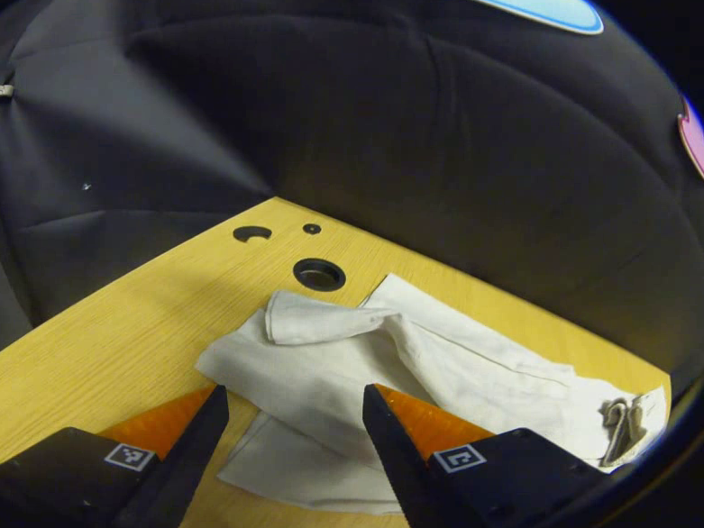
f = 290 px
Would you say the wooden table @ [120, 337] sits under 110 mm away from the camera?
No
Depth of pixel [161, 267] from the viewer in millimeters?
Around 219 mm
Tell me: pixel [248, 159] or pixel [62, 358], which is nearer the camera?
Pixel [62, 358]
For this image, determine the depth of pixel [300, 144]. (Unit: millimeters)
Around 290 mm
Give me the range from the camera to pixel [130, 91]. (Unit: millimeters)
Around 233 mm
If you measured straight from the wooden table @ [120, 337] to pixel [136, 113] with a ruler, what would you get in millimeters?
Around 337 mm
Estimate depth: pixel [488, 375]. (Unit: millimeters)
Around 212 mm
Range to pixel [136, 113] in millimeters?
Around 256 mm
